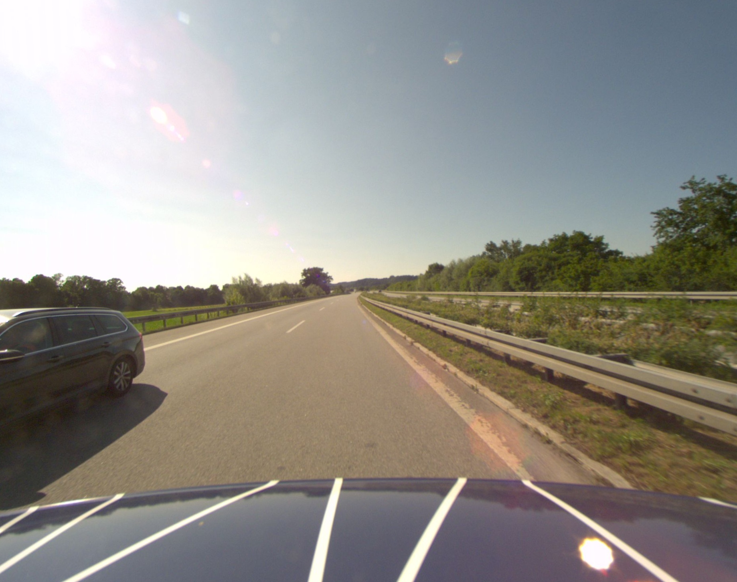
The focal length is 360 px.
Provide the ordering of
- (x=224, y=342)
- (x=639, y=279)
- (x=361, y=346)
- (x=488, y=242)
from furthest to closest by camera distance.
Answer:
(x=488, y=242), (x=639, y=279), (x=224, y=342), (x=361, y=346)

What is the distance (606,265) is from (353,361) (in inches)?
1148

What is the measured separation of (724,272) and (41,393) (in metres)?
27.0

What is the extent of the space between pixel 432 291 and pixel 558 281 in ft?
120

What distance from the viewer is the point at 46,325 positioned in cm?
435

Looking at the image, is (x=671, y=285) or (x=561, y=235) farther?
(x=561, y=235)

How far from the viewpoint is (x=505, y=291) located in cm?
4363

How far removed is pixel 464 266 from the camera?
64461 millimetres

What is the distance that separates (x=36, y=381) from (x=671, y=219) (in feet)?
150

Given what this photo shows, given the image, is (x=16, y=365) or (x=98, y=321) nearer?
(x=16, y=365)

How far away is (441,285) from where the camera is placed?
72.0 m

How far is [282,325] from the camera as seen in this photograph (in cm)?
1845

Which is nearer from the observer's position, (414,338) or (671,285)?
(414,338)

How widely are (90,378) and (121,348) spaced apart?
958 mm

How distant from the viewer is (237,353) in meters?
10.0

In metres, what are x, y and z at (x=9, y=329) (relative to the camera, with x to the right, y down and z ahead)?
(-4.36, 0.46, 4.06)

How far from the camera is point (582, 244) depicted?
68220mm

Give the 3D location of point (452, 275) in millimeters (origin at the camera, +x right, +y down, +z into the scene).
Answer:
(14931, -2745, 67628)

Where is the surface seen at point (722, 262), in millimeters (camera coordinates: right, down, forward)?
(19211, -1545, 21711)

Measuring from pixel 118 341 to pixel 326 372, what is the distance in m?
3.82

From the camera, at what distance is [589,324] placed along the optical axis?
638 centimetres

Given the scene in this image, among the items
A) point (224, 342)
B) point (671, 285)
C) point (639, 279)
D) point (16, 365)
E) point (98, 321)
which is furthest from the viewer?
point (639, 279)

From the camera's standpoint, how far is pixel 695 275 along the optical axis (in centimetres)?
2208
